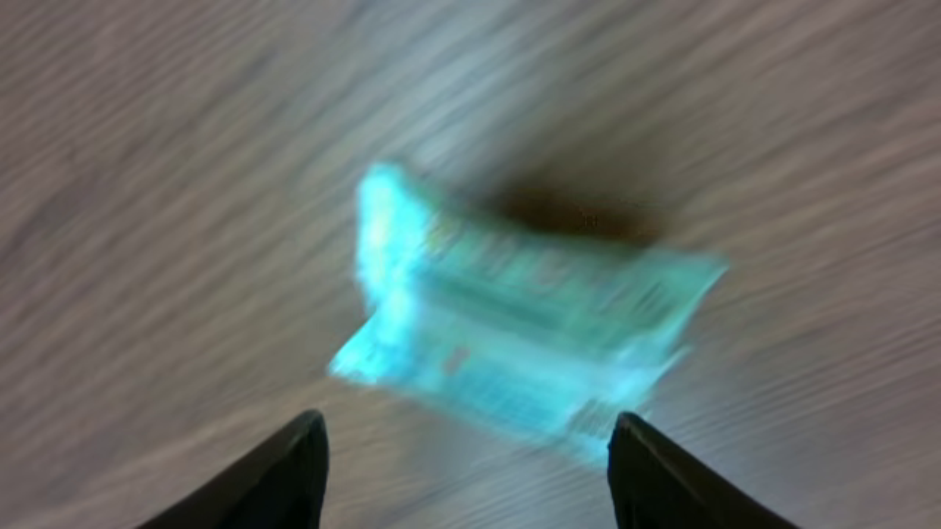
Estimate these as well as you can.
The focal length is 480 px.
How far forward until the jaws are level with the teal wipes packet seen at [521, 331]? Approx. 7.4 centimetres
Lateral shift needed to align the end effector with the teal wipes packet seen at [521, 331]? Right: 1.9 centimetres
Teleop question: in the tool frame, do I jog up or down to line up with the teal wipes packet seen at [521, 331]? Down
